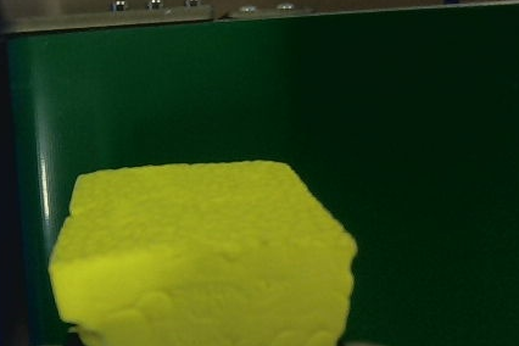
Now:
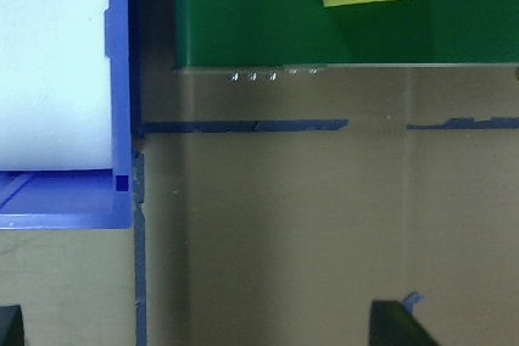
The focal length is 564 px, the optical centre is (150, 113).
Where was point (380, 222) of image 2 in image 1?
out of view
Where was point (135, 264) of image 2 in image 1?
out of view
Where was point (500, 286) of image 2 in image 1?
out of view
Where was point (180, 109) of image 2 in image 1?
out of view
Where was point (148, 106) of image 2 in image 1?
out of view
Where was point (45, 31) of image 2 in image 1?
out of view
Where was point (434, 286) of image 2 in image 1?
out of view
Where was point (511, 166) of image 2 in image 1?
out of view
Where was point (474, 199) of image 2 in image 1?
out of view
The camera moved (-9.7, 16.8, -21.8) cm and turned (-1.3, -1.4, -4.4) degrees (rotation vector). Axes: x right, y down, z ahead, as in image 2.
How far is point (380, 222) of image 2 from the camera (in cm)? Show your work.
Same point in image 1: out of view, so can't triangulate
Estimated depth ≈ 48.5 cm
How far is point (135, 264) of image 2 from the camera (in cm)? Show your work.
Same point in image 1: out of view, so can't triangulate
Estimated depth ≈ 48.2 cm
